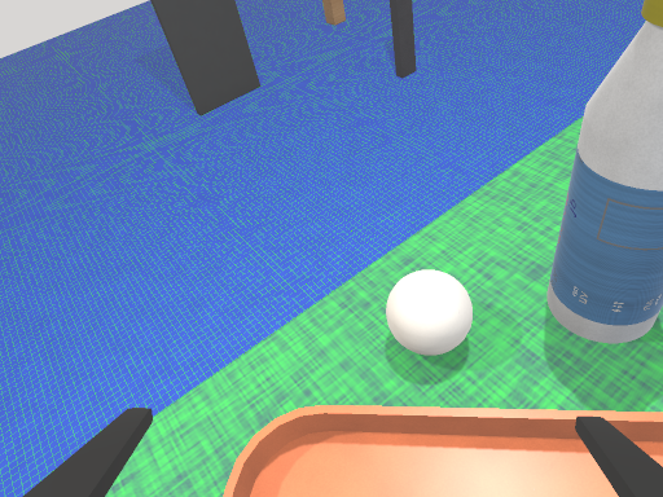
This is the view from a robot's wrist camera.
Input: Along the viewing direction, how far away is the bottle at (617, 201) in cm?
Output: 18.3
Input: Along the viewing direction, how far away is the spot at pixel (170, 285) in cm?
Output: 155.3
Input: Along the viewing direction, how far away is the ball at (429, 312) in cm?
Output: 22.3
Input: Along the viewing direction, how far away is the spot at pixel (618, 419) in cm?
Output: 19.1
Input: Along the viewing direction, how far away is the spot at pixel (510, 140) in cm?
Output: 177.1
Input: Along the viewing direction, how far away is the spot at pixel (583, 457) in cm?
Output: 20.1
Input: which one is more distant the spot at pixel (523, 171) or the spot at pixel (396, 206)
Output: spot at pixel (396, 206)
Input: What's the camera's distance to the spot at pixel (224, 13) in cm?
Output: 217.9
